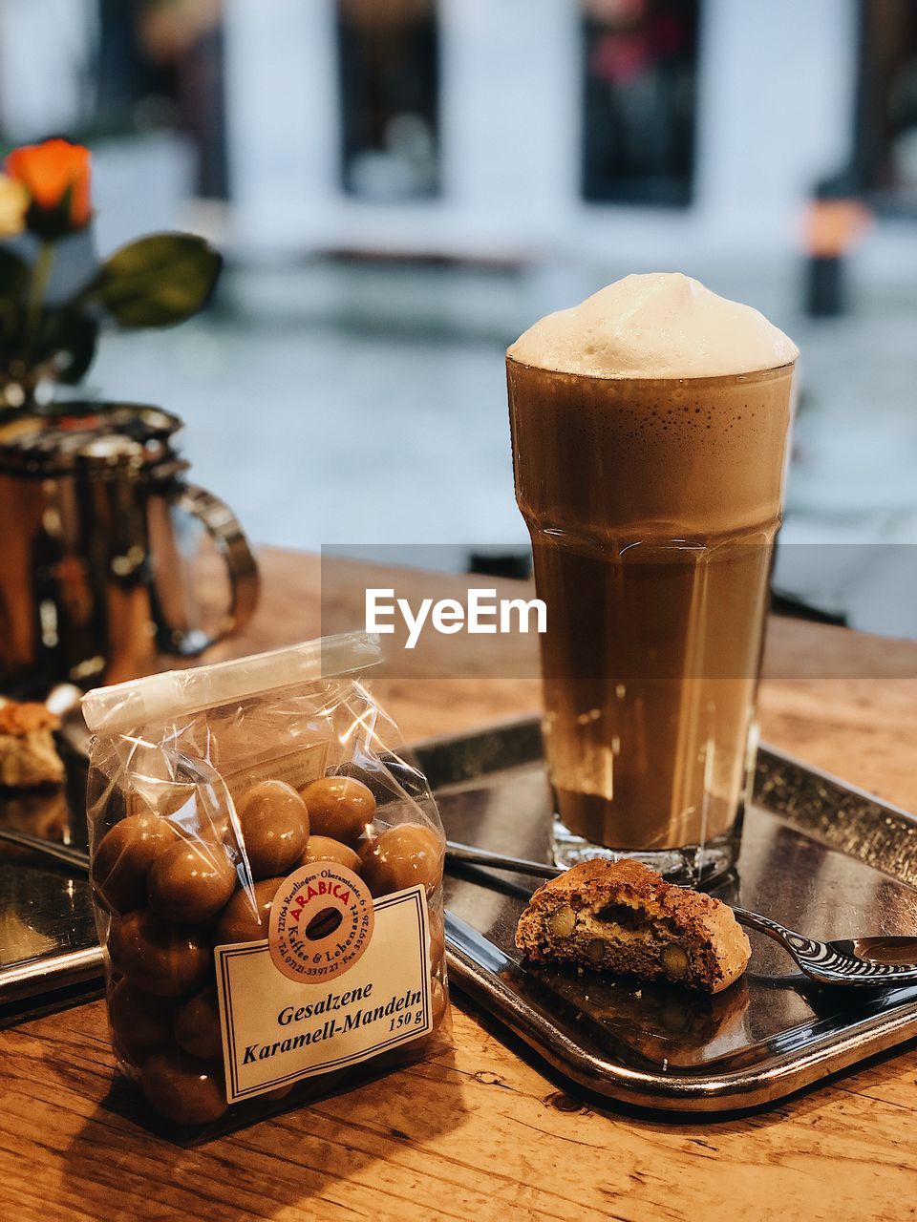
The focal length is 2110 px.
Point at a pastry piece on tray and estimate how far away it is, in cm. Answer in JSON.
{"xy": [633, 926], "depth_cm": 55.9}
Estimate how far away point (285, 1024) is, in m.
0.512
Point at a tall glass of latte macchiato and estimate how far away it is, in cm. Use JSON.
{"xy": [650, 558], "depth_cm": 60.4}
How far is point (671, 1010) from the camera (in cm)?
54.7
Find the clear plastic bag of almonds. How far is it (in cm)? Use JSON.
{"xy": [263, 886], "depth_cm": 51.2}
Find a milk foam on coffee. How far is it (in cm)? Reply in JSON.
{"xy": [655, 334], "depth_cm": 57.5}
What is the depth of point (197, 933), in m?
0.509
